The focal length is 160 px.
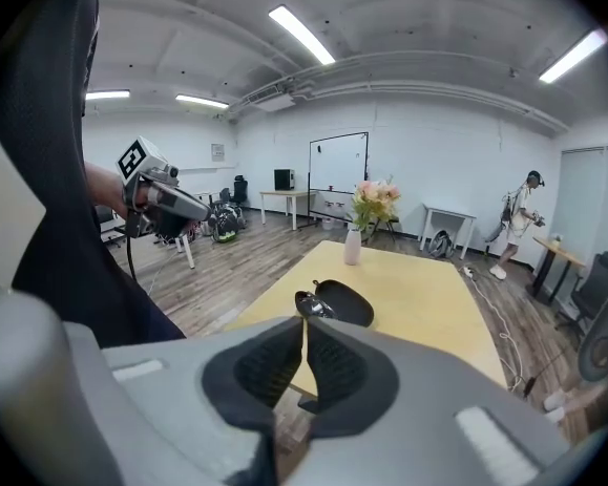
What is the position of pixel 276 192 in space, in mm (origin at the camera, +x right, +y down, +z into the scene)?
(-603, -1110, 3364)

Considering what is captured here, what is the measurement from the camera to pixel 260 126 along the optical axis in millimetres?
4129

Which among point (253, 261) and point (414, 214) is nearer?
point (253, 261)

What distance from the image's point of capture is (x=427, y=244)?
8.673ft

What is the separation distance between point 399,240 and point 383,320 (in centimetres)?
297.6

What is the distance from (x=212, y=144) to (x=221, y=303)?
5.189 metres

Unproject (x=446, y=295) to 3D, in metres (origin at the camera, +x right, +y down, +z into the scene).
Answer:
(0.444, 0.166, 0.381)

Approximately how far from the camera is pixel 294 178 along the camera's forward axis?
404.7cm

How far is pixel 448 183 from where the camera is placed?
223.2cm

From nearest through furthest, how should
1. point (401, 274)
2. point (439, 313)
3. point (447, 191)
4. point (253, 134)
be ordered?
point (439, 313) → point (401, 274) → point (447, 191) → point (253, 134)

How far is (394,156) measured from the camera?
104.79 inches

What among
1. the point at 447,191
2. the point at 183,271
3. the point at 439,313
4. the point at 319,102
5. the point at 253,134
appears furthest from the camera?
the point at 253,134

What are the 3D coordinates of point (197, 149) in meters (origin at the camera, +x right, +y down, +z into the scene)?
(-3.248, -2.839, 3.878)

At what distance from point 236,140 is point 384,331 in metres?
6.434

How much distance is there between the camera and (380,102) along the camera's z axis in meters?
2.414

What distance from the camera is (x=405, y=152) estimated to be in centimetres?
251.8

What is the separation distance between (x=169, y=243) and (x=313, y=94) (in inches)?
166.32

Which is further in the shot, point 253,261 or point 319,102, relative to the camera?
point 319,102

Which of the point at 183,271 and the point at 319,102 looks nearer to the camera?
the point at 183,271

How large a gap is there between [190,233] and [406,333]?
335.2cm

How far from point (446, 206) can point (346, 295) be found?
3389 millimetres

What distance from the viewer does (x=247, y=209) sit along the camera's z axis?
5.364 meters

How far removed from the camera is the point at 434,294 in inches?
15.56
